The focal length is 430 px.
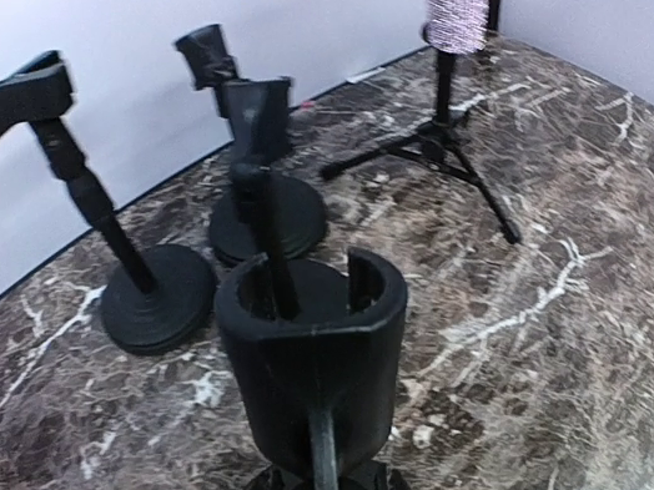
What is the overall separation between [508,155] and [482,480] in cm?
33.9

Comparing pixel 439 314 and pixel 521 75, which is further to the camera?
pixel 521 75

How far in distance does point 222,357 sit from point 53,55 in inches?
9.62

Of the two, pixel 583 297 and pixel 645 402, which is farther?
pixel 583 297

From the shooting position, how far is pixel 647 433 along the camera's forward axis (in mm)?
234

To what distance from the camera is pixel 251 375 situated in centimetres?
8.3

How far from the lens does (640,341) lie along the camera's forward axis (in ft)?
0.93

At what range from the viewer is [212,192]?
0.44 m

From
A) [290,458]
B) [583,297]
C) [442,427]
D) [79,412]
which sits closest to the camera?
[290,458]

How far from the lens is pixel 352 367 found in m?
0.08

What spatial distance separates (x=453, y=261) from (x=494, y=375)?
0.11 m

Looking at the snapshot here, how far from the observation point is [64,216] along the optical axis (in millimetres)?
419

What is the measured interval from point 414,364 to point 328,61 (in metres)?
0.43

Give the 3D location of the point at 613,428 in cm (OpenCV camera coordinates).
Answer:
(20.9, 13.0, 24.3)

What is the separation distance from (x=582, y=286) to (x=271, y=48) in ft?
1.41

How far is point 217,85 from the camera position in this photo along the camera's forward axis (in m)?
0.28

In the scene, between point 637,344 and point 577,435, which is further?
point 637,344

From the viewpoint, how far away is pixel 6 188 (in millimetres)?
354

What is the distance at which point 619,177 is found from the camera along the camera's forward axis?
405 millimetres

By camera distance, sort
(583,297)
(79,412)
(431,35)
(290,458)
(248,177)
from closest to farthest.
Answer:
(290,458) < (248,177) < (431,35) < (79,412) < (583,297)

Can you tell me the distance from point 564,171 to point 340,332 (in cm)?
43.8

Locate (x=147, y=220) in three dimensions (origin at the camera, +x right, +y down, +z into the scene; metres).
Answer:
(-0.188, -0.027, 0.424)

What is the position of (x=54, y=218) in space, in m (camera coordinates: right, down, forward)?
(-0.303, -0.032, 0.411)
